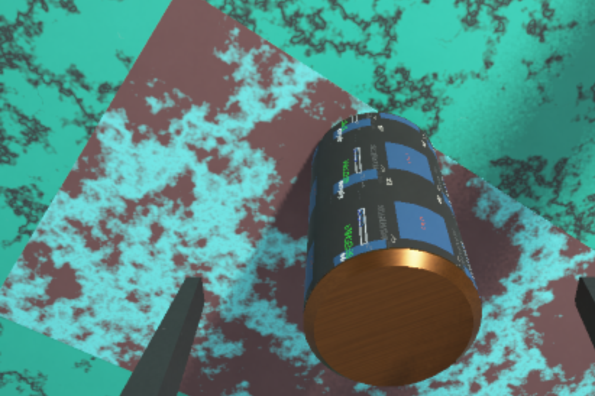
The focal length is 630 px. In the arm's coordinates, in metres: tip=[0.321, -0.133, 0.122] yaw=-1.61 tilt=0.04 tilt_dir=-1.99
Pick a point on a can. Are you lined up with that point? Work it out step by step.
Can: pixel (385, 257)
Spot straight below the gripper: (363, 63)
Offset right in the image ≈ 0.003 m
Offset up in the image ≈ -0.027 m
Image right, in the arm's axes = (cos(yaw), sin(yaw)) = (cos(-1.61), sin(-1.61)) = (-0.039, -0.999)
Image up, in the arm's axes = (-sin(yaw), cos(yaw)) = (0.999, -0.039)
Move = offset right × image right + offset up × image up = 0.003 × (-0.039, -0.999) + (-0.027) × (0.999, -0.039) = (-0.027, -0.002) m
Target = tip + move = (0.321, -0.133) + (-0.027, -0.002) = (0.294, -0.135) m
Distance to move = √((-0.027)² + (-0.002)²) = 0.027 m
Lined up (within 0.02 m)? 0.027 ≥ 0.02, so no
